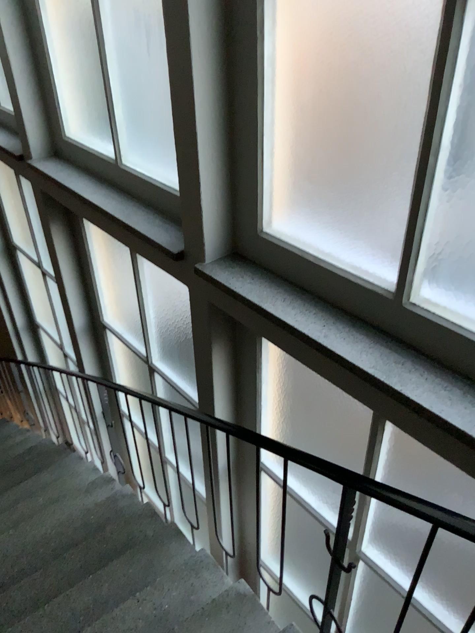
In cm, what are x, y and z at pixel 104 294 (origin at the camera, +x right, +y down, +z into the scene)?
(-93, -11, 367)

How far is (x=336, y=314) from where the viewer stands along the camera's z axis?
1703mm

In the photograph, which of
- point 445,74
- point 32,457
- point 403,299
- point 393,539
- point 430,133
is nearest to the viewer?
point 445,74

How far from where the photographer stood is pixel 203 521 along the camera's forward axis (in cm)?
287

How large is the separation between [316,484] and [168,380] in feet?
3.70

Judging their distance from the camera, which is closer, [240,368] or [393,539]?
[393,539]

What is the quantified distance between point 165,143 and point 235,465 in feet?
5.40

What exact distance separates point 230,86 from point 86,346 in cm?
261

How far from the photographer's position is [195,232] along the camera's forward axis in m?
1.99

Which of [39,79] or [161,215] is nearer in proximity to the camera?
[161,215]

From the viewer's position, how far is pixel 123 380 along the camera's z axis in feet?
12.1

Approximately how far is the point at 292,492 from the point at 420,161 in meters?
1.69

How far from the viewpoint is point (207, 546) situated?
2869mm

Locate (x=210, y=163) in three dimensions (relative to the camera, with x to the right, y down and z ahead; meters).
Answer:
(-0.09, -0.51, 1.82)

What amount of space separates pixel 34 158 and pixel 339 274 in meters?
2.27

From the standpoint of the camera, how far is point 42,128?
309 cm

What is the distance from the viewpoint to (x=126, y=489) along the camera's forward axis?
3447 millimetres

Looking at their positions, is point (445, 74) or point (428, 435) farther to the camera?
point (428, 435)

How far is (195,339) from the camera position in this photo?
2260 millimetres

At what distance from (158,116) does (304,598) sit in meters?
1.97

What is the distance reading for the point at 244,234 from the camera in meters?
2.00

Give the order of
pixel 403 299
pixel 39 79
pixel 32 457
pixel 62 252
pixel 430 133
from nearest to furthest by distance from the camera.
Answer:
pixel 430 133
pixel 403 299
pixel 39 79
pixel 62 252
pixel 32 457

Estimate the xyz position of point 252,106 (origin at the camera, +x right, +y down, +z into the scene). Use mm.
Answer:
(52, -668, 1727)
